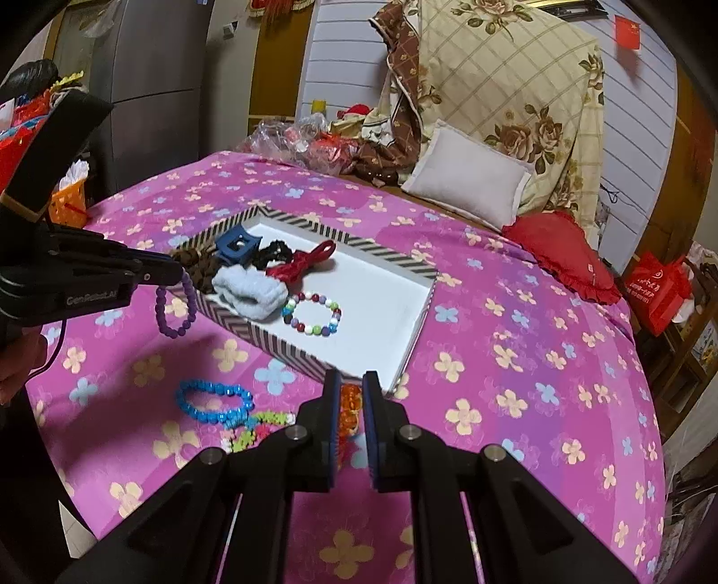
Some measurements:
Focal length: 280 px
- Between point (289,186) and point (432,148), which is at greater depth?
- Point (432,148).
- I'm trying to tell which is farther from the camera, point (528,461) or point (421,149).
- Point (421,149).
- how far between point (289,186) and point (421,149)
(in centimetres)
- Around 58.0 cm.
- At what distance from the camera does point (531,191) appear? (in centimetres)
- Around 80.0 cm.
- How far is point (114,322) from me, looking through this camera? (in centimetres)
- Around 25.5 cm.
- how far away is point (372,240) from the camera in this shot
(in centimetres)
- Around 48.3 cm.
